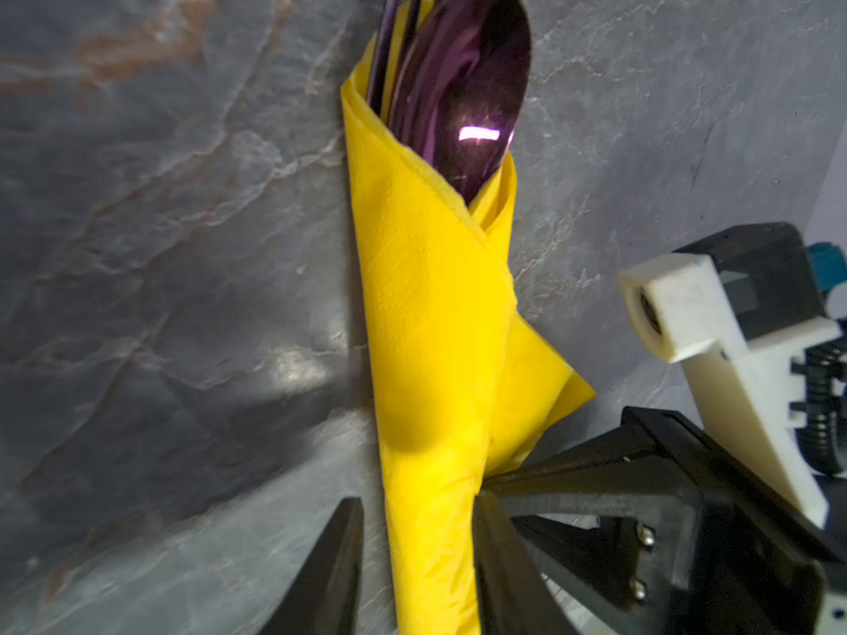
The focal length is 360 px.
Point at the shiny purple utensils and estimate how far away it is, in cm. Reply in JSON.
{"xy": [464, 100], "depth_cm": 8.8}
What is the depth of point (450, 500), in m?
0.12
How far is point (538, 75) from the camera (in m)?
0.12
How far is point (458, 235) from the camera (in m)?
0.09
